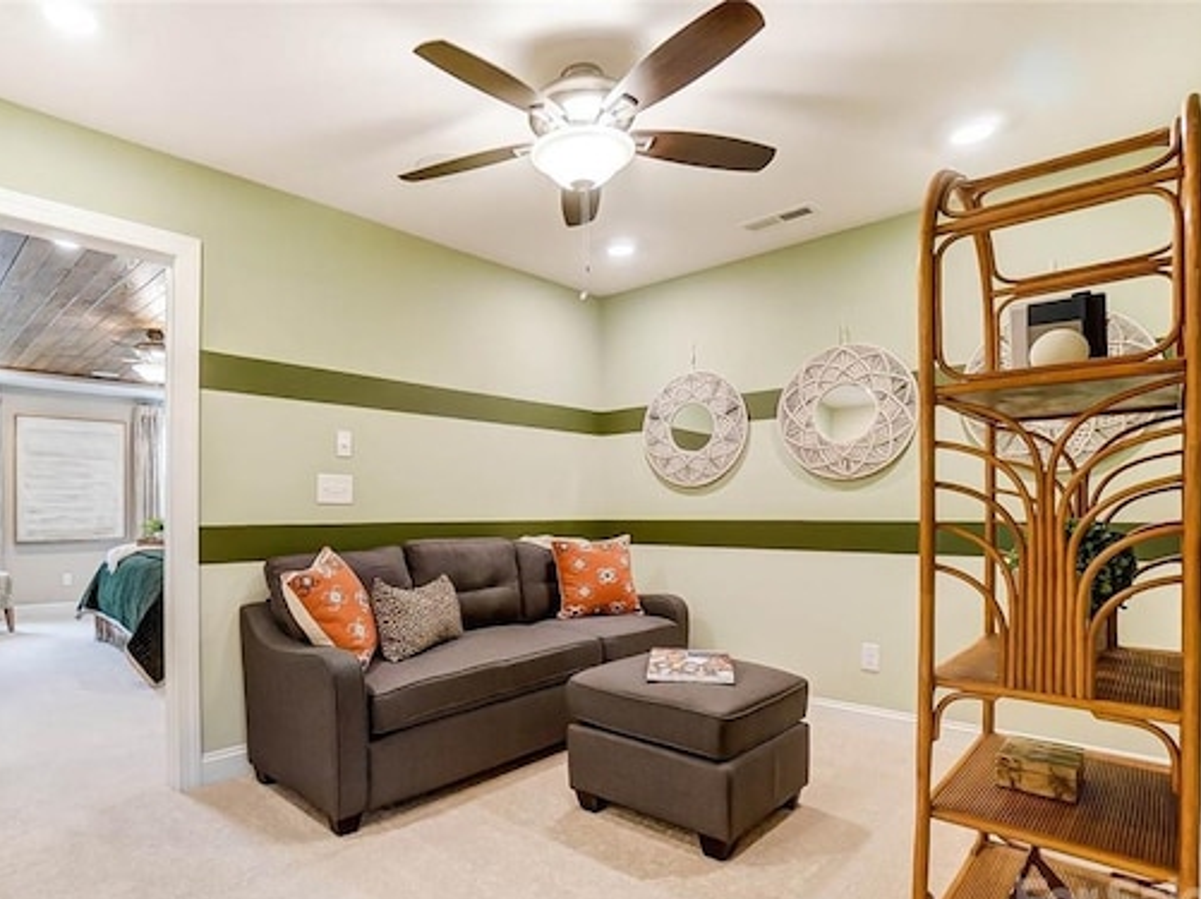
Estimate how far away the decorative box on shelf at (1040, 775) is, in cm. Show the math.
Edge pixels: (995, 758), (1082, 779)
Actual size ≈ 21.2 cm
Size in pixels = sqrt((1082 - 995)^2 + (779 - 758)^2) = 89 px
Focal length ≈ 710 px
Distance from the camera = focal length * actual size / size in pixels = 710 * 21.2 / 89 = 169.1 cm
